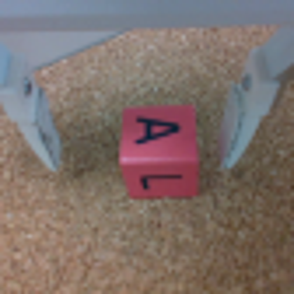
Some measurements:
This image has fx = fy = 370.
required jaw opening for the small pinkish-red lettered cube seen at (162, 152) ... 4 centimeters
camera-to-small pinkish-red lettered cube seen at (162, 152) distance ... 17 centimeters
